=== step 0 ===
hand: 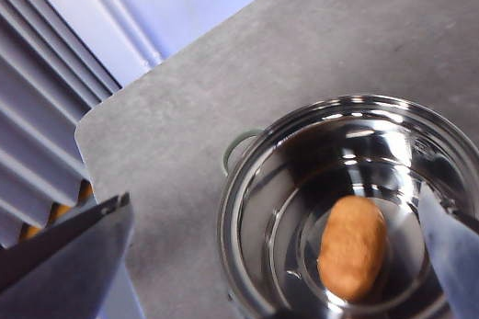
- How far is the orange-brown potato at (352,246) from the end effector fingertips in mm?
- Around 248 mm to the orange-brown potato at (352,246).
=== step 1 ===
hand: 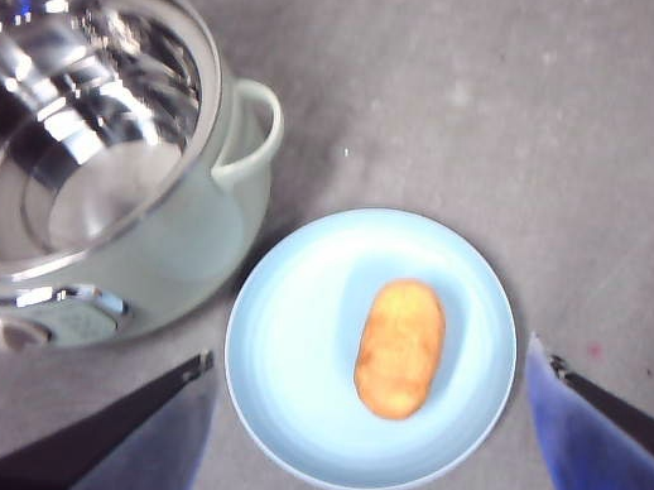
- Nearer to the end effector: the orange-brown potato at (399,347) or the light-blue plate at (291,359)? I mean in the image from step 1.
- The orange-brown potato is closer.
